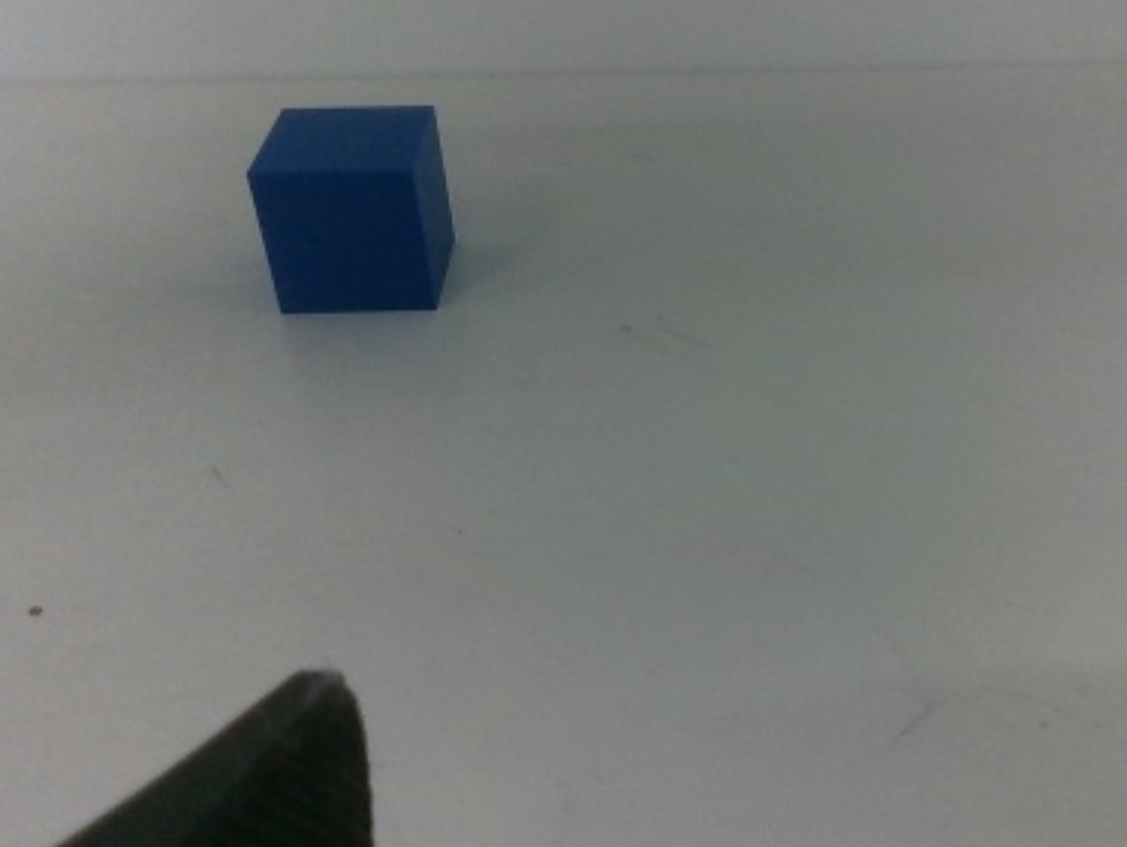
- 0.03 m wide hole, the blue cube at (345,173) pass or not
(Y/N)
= N.
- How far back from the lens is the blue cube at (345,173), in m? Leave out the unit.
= 0.426
